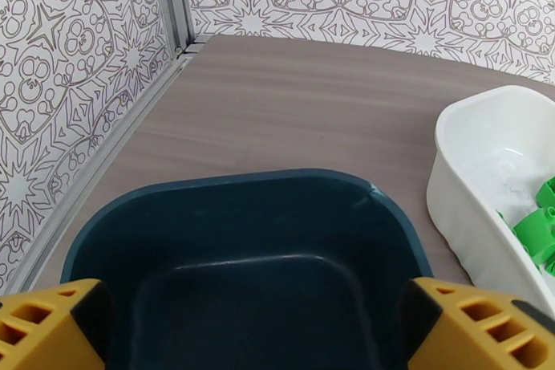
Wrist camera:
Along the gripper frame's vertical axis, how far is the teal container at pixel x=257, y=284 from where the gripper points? Shift 78 mm down.
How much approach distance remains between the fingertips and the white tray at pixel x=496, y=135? Still 150 mm.
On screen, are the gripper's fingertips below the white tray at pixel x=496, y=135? Yes.
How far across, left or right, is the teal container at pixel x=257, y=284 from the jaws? Looks like 6 mm right.
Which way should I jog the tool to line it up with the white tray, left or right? Right, I think.
